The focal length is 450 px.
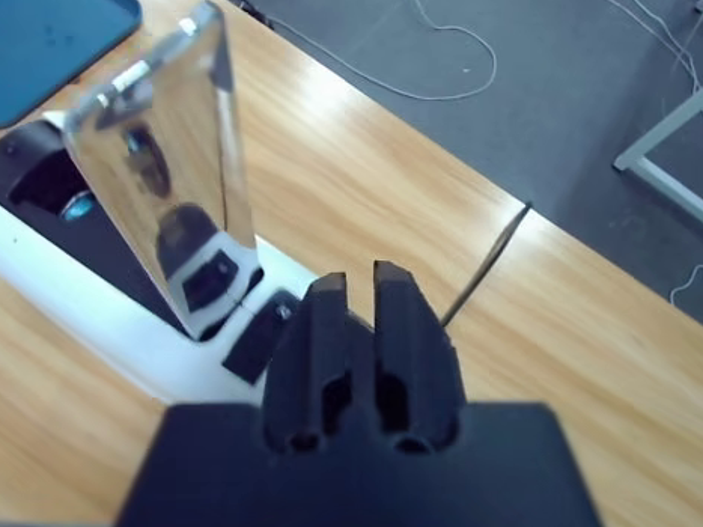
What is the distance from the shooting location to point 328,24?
5.502ft

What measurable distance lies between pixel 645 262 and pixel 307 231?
4.897 feet

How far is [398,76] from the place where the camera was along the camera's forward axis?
5.405 ft

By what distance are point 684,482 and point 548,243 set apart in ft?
0.983

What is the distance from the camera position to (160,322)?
0.703 ft

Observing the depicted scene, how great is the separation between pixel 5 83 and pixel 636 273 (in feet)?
5.579

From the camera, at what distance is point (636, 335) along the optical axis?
20.38 inches

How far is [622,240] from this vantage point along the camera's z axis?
1.555m

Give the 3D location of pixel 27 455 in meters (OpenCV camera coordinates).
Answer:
(-0.267, 0.158, 0.358)

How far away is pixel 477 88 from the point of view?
5.574 feet

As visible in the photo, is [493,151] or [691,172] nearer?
[493,151]

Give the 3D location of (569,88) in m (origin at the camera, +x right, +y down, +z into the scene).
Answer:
(0.857, -0.686, 1.797)

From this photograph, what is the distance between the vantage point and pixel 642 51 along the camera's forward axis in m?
1.976

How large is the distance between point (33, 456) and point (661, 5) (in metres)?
2.839

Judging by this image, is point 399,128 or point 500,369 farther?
point 399,128

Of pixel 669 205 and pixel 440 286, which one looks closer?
pixel 440 286

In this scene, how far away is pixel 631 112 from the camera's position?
1.813m
